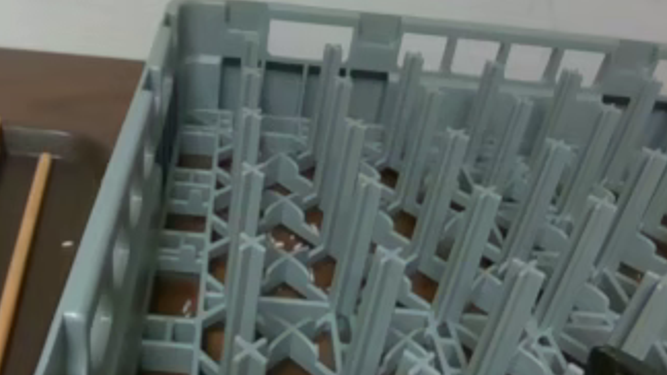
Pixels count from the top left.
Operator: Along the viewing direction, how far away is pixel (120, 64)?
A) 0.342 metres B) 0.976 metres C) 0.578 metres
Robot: C) 0.578 metres
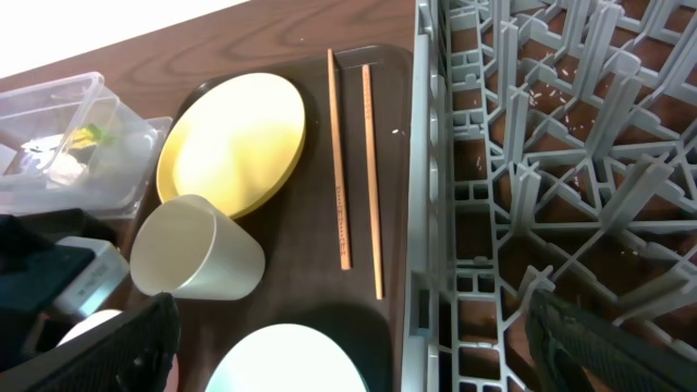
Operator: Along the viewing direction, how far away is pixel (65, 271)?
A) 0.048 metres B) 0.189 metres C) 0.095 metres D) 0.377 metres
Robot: B) 0.189 metres
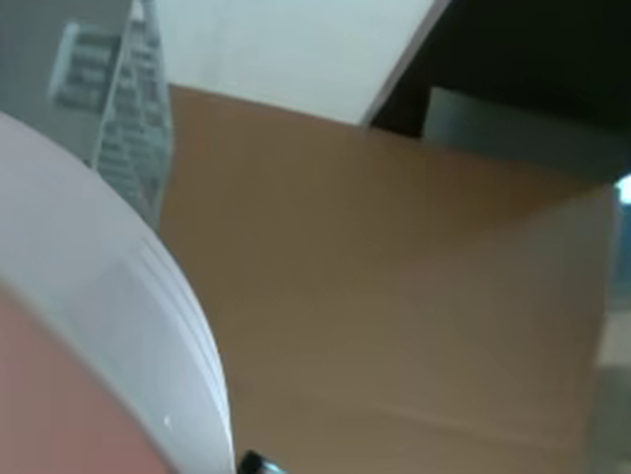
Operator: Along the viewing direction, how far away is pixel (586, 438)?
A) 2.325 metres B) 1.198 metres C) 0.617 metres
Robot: B) 1.198 metres
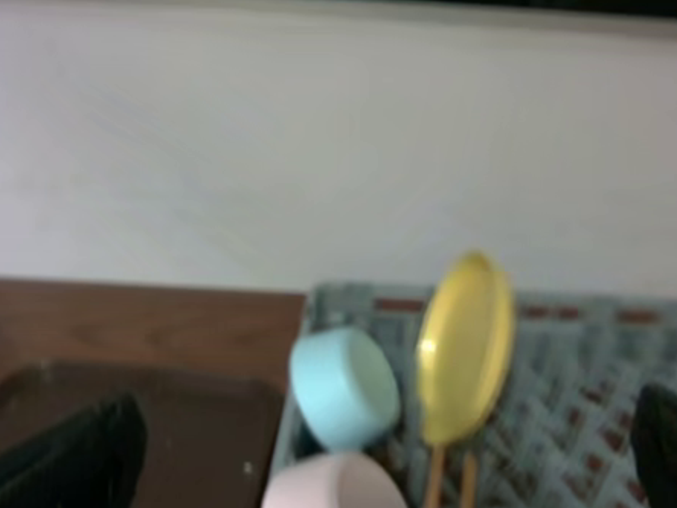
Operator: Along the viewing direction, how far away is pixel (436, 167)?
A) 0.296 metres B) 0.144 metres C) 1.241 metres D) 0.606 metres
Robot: D) 0.606 metres
